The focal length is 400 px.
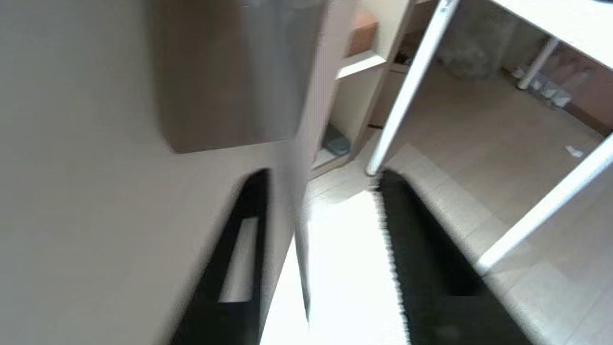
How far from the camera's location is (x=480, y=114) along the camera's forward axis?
1.807 m

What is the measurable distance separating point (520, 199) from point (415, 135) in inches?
17.91

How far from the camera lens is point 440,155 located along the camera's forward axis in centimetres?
159.0

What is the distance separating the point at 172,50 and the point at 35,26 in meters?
0.056

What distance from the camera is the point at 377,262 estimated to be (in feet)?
3.979

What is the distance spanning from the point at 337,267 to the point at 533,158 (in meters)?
1.034

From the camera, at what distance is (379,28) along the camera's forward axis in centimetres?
112.0

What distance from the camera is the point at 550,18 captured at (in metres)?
0.795

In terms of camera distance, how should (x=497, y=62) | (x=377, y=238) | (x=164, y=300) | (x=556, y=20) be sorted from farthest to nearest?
(x=497, y=62), (x=377, y=238), (x=556, y=20), (x=164, y=300)

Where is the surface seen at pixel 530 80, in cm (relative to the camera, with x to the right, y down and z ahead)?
(106.1, -43.5, 197.1)

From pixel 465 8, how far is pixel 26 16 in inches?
75.89

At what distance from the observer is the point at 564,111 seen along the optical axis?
76.65 inches

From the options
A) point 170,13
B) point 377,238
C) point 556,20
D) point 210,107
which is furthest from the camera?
point 377,238

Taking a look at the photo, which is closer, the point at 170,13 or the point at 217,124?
the point at 170,13

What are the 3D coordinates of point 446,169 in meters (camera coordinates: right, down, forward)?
(0.524, -0.007, 1.543)

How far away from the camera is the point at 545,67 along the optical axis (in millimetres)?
1904

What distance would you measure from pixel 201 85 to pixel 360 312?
3.321 feet

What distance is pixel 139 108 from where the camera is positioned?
209 millimetres

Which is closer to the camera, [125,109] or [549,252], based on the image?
[125,109]

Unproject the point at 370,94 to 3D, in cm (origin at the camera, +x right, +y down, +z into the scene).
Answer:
(18.9, -23.4, 124.0)

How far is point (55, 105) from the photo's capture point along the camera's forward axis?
18.8 centimetres

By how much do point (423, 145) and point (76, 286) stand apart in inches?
57.87

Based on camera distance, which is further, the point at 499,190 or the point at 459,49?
the point at 459,49
